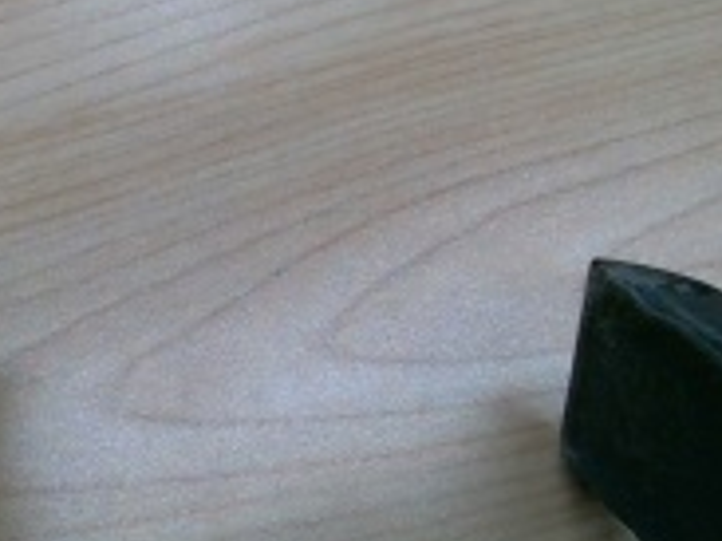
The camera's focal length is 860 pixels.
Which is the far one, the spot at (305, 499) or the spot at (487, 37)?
spot at (487, 37)
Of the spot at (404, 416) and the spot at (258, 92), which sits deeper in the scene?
spot at (258, 92)
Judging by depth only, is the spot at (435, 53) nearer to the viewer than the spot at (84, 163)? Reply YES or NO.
NO
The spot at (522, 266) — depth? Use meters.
0.127
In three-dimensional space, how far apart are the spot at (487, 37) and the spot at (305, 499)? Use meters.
0.082
